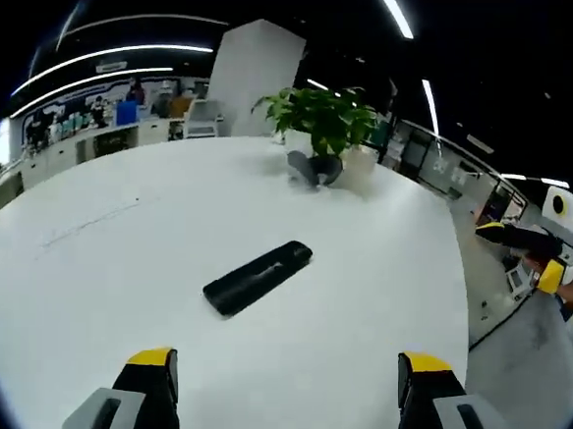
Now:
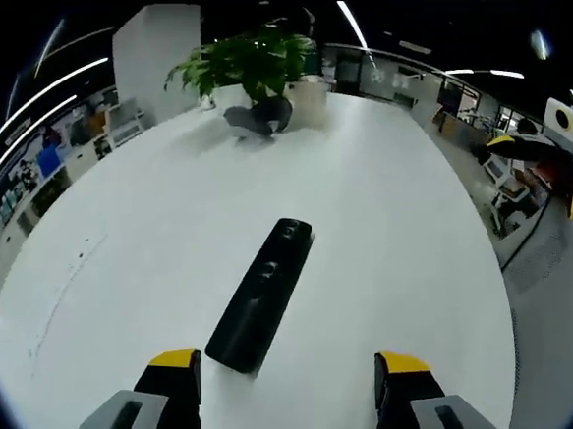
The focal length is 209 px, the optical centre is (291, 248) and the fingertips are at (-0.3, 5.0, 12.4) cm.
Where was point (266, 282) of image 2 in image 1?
[266, 270]
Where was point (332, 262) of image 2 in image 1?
[317, 282]
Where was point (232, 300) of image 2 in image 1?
[237, 270]
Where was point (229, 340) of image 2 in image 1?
[223, 291]
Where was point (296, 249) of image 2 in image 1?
[294, 263]
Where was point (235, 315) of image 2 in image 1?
[234, 279]
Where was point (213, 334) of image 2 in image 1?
[214, 281]
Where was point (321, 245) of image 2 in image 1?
[315, 269]
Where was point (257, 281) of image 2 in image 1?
[261, 266]
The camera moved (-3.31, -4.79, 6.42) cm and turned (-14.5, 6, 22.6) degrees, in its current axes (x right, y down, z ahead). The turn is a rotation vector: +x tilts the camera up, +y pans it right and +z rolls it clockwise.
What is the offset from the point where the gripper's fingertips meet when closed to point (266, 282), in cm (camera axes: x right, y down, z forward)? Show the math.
In image 1: (266, 270)
Lens distortion: small
Without the rotation = (266, 270) rotated by (14.5, -6, -22.6) degrees = (244, 231)
Disparity in y = 231 - 282 = -51 px
Pixels from centre = 231 - 248 = -17 px
Depth = (focal length · move down - pixels from centre · move ahead) / disparity = (209 · (-4.79) - (-17) · 6.42) / (-51) = (-1001.11 - (-109.14)) / (-51) = -891.97 / (-51) = 17.5 cm
Right of the camera = (x - centre x) · depth / focal length = (266 - 291) · 17.5 / 209 = -2.1 cm
Down from the camera = (y - centre y) · depth / focal length = (282 - 248) · 17.5 / 209 = 2.8 cm
Offset = (right, down, depth) - fingertips = (-2.1, 2.8, 17.5) - (-0.3, 5.0, 12.4) = (-1.8, -2.2, 5.1) cm
Between the fingers? no
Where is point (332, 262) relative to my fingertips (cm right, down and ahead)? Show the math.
In image 1: (317, 282)
Lens distortion: small
Without the rotation = (317, 282) rotated by (14.5, -6, -22.6) degrees = (296, 222)
Disparity in y = 222 - 262 = -40 px
Pixels from centre = 222 - 248 = -26 px
Depth = (focal length · move down - pixels from centre · move ahead) / disparity = (209 · (-4.79) - (-26) · 6.42) / (-40) = (-1001.11 - (-166.92)) / (-40) = -834.19 / (-40) = 20.9 cm
Right of the camera = (x - centre x) · depth / focal length = (332 - 291) · 20.9 / 209 = 4.1 cm
Down from the camera = (y - centre y) · depth / focal length = (262 - 248) · 20.9 / 209 = 1.4 cm
Offset = (right, down, depth) - fingertips = (4.1, 1.4, 20.9) - (-0.3, 5.0, 12.4) = (4.4, -3.6, 8.5) cm
Between the fingers? no
